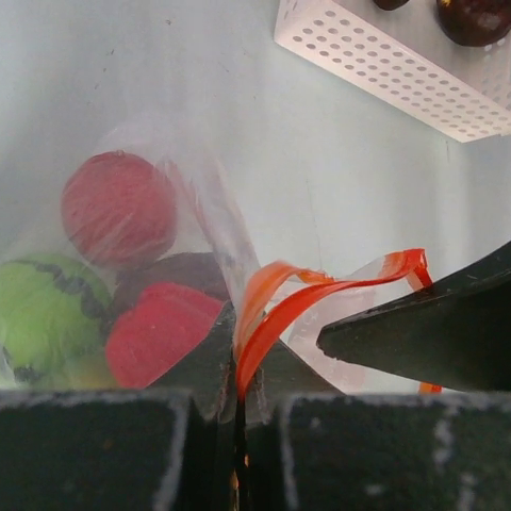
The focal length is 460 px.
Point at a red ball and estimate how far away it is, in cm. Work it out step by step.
Location: (118, 207)
Opposite edges: (118, 151), (118, 267)
Size in the image = 267 − 151 = 116 px
Actual size ≈ 8.7 cm
Distance from the camera = focal length × actual size / size in the image = 460 × 8.7 / 116 = 34.5 cm
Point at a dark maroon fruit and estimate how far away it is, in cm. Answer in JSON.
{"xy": [476, 21], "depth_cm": 48.8}
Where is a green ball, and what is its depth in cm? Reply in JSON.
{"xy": [40, 302], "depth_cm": 26.9}
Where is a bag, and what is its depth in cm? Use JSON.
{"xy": [81, 313], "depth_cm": 27.6}
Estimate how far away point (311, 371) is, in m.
0.09
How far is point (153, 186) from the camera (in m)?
0.34
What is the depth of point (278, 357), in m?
0.10
